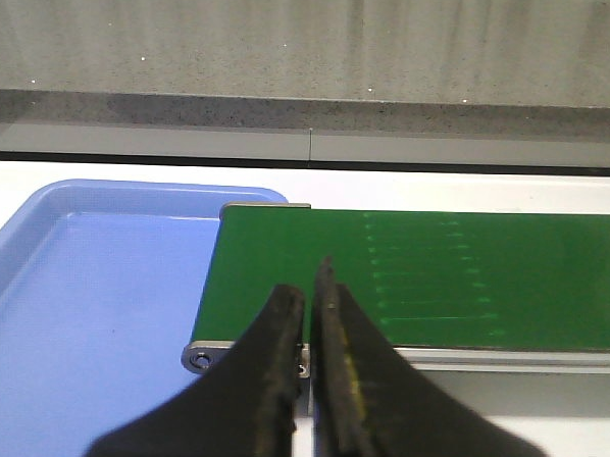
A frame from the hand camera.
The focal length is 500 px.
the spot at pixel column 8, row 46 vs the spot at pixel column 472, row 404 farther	spot at pixel column 8, row 46
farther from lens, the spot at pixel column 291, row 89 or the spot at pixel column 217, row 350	spot at pixel column 291, row 89
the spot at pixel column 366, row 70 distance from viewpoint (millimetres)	646
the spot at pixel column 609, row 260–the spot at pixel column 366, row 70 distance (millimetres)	377
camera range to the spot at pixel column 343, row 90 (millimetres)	590
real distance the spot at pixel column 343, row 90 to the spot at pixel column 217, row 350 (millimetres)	375
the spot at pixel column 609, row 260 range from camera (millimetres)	393
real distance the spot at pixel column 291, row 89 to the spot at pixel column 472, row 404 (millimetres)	390
